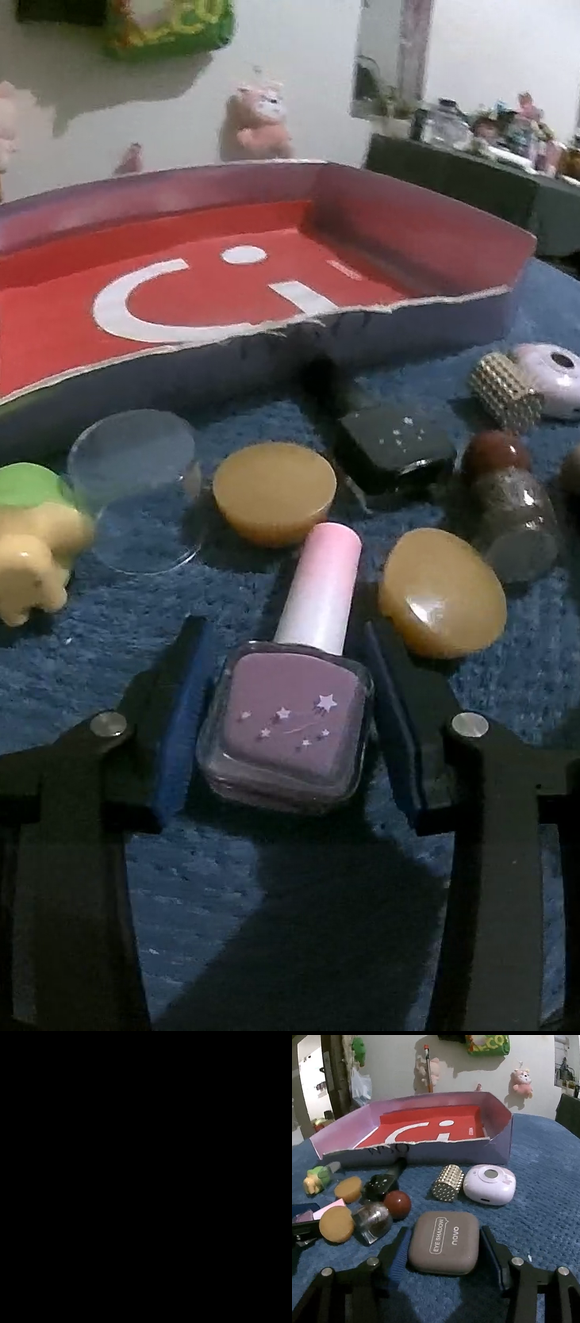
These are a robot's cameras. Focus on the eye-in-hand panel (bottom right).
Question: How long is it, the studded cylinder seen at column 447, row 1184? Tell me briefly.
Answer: 0.039 m.

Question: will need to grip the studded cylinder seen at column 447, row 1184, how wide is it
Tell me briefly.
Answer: About 0.023 m.

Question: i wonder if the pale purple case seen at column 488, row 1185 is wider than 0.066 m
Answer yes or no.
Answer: No.

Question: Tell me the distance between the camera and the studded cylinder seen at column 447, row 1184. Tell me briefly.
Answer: 0.148 m or so.

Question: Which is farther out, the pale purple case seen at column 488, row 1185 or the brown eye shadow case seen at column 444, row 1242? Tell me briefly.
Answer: I think the pale purple case.

